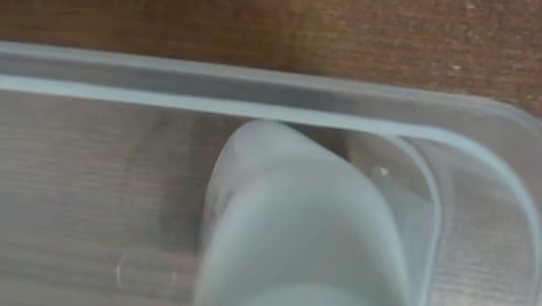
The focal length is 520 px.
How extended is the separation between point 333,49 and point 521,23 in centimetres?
5.6

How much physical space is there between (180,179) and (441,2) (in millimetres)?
96

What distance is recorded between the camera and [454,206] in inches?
6.79

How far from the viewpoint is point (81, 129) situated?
0.166 metres

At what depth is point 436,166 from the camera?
0.559ft

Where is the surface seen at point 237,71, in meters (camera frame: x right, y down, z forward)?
(-0.011, -0.025, 0.166)

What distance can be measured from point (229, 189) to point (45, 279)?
75mm

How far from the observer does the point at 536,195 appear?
173 mm

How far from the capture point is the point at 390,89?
16.8 cm

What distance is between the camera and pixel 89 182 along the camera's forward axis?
0.553 ft

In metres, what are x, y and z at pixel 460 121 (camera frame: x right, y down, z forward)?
(0.058, -0.009, 0.169)

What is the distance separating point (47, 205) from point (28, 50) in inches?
2.00

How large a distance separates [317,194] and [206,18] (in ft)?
0.209

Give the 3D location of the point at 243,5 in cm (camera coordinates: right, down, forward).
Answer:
(-0.9, -4.5, 16.3)

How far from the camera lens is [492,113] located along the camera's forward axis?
0.556 ft

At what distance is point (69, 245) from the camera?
0.171 m

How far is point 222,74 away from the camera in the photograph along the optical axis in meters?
0.165

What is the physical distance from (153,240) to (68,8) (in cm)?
7.9
